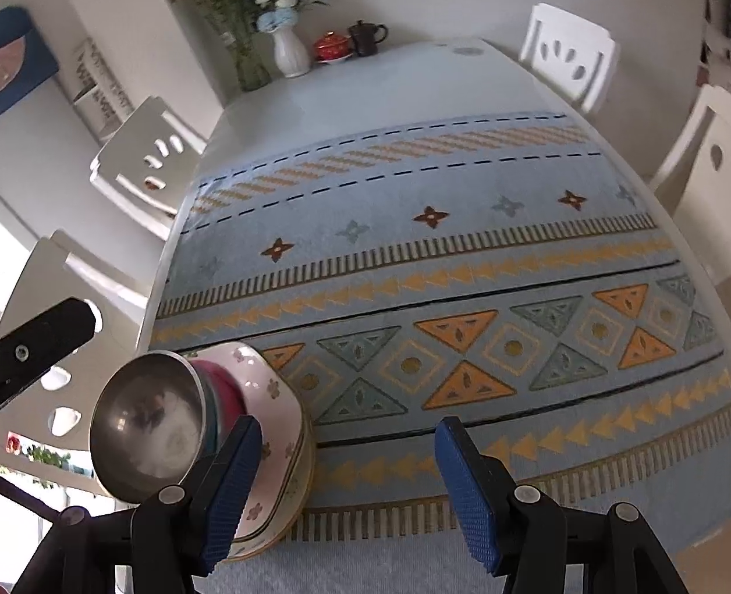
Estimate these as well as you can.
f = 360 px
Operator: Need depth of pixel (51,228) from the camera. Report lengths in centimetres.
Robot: 76.3
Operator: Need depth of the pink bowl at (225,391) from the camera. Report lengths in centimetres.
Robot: 23.6
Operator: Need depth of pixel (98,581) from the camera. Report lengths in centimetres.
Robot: 4.1
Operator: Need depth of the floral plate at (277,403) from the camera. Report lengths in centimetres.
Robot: 28.6
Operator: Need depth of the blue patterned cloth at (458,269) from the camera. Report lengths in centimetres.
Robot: 38.4
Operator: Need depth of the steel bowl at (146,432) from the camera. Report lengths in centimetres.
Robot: 23.3
